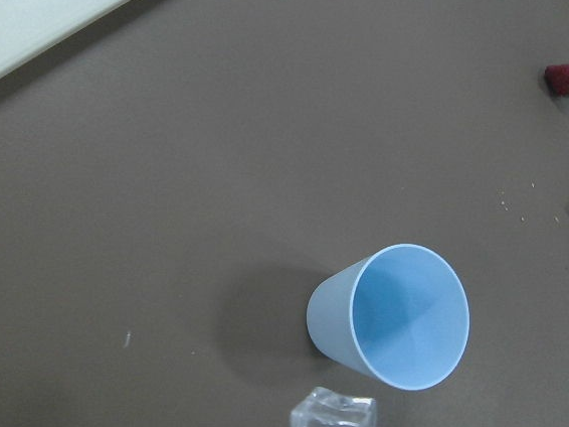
Measure the straight-line distance from point (175, 110) to point (382, 33). (in centimetres) No need to be exact.
Answer: About 20 centimeters
If you measured straight from point (523, 404) to point (69, 292) with a ruler, what would you get (centimetres)? No need to be exact.
Answer: About 34 centimeters
Give me the depth of point (382, 33). (in centimetres) No need to be exact.
Answer: About 40 centimeters
Find the distance between point (424, 147) and the camera. (in centimetres) No need to be exact.
Answer: About 39 centimeters
I want to know how far point (523, 404) is from the camera. (in centimetres) No need to be exact.
Answer: About 36 centimeters
Point (269, 91) vs point (69, 292): how much deeper into the scene is the first (centimetres)? No need to be exact.
Answer: About 8 centimeters
